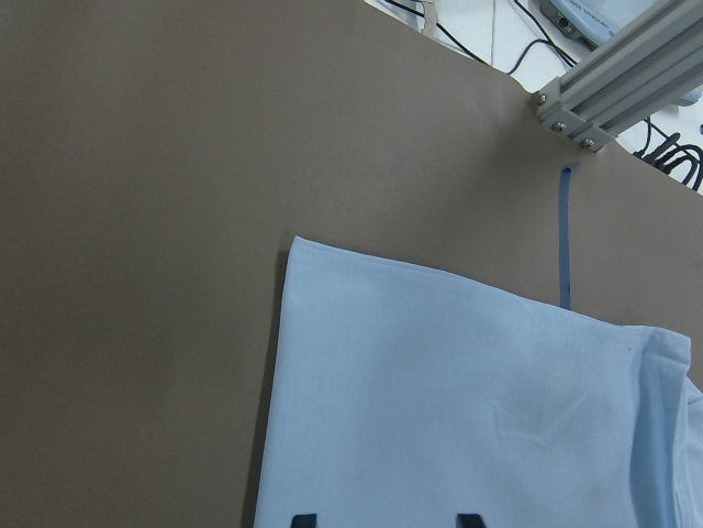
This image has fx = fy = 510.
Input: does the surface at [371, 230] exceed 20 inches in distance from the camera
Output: no
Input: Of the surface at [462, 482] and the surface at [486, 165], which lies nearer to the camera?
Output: the surface at [462, 482]
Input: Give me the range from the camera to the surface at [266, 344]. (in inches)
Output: 10.0 inches
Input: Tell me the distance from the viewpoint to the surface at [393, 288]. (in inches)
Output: 11.8 inches
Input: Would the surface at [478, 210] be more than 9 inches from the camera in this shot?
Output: yes
